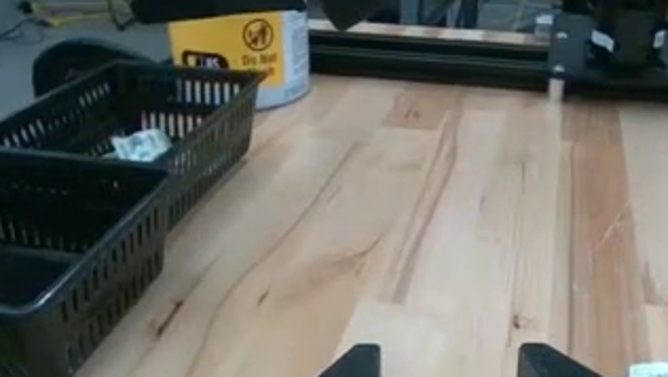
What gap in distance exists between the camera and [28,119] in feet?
1.359

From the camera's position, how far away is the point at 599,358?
0.275 m

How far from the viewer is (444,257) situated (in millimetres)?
353

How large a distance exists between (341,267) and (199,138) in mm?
107

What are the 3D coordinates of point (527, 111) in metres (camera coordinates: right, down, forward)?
(0.153, -0.061, 0.539)

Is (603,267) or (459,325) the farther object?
(603,267)

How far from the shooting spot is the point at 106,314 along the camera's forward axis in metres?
0.291

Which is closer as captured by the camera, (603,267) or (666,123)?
(603,267)

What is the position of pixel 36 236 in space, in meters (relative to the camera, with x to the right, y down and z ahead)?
(-0.151, 0.025, 0.361)

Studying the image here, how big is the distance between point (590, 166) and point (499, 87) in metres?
0.159

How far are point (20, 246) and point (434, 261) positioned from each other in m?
0.214

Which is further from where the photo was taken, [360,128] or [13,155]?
[360,128]

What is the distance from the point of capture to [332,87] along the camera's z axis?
1.956 ft

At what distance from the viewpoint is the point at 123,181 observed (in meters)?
0.330

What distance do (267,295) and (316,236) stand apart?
5.9cm

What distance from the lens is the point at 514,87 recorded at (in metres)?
0.584

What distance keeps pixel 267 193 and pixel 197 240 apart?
61 mm

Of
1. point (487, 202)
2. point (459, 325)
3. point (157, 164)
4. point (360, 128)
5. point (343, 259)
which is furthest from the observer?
point (360, 128)

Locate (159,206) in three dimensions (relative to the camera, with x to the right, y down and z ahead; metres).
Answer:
(-0.077, 0.009, 0.315)

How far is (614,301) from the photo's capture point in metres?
0.312

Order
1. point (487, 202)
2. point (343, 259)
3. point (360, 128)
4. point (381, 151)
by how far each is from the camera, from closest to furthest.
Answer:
point (343, 259) < point (487, 202) < point (381, 151) < point (360, 128)

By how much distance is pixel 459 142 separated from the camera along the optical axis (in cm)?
48.6

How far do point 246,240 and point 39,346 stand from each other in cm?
14.1
